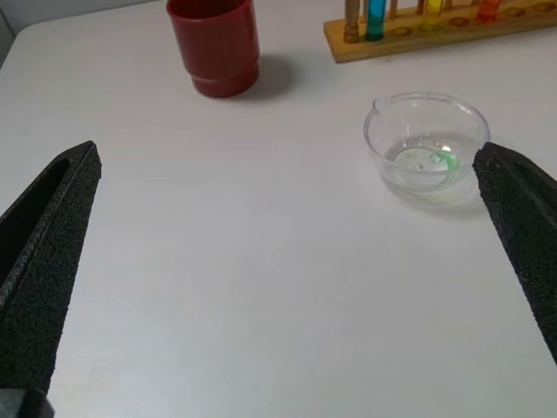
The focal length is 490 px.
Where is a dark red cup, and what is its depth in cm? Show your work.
Location: (214, 30)
Endpoints: (177, 42), (256, 34)
Apparent size = sqrt((256 - 177)^2 + (42 - 34)^2) = 79 px
Actual size: about 7.4 cm
Depth = focal length * actual size / apparent size = 490 * 7.4 / 79 = 45.9 cm
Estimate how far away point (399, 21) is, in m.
0.512
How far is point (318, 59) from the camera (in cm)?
50.8
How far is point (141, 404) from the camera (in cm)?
28.9
